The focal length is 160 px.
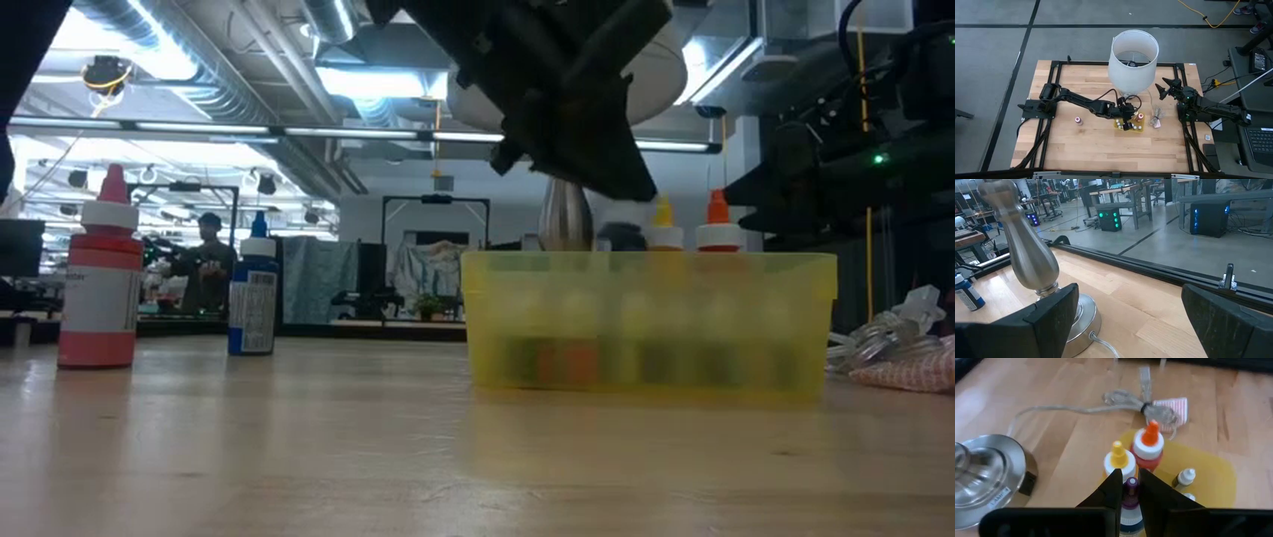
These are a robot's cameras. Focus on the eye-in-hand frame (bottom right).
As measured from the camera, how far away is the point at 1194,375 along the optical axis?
37.2 cm

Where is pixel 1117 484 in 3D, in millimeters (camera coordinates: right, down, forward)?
(1, 18, 81)

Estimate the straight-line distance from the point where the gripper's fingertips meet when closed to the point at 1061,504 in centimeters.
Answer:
15.8

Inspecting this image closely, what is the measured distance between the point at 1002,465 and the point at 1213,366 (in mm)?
481

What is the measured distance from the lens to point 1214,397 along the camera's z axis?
334 millimetres

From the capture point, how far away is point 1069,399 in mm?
334

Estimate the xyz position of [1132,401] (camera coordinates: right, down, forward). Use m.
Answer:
(0.033, -0.090, 0.307)

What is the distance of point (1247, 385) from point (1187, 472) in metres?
0.318

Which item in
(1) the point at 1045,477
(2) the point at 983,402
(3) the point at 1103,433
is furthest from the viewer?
(2) the point at 983,402

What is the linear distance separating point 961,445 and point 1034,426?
13.3 centimetres

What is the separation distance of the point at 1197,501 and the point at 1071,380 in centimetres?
34.4

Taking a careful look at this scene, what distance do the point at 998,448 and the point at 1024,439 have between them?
0.066m

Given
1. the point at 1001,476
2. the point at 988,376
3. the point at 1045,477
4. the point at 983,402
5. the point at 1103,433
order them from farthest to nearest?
the point at 988,376
the point at 983,402
the point at 1103,433
the point at 1045,477
the point at 1001,476

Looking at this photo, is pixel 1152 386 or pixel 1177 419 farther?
pixel 1152 386

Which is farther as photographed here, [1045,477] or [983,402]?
[983,402]

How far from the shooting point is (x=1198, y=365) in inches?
15.40

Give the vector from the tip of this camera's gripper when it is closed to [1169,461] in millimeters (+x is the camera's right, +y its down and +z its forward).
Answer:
(75, 0, 142)

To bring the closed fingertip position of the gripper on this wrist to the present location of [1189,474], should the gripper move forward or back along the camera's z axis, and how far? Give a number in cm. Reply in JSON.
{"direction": "forward", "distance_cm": 7.1}

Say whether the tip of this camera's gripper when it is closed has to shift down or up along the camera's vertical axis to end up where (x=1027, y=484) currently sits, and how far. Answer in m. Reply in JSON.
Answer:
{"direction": "down", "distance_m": 0.027}

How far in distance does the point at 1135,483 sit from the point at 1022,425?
0.290 meters

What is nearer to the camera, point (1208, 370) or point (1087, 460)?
point (1087, 460)

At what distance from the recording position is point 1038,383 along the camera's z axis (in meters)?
0.364

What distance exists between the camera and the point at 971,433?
29.3 cm

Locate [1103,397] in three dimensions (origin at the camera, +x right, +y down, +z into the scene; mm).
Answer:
(-25, -107, 333)

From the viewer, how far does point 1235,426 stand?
11.63 inches

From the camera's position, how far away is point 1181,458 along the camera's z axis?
0.841 ft

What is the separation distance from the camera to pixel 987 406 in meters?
0.330
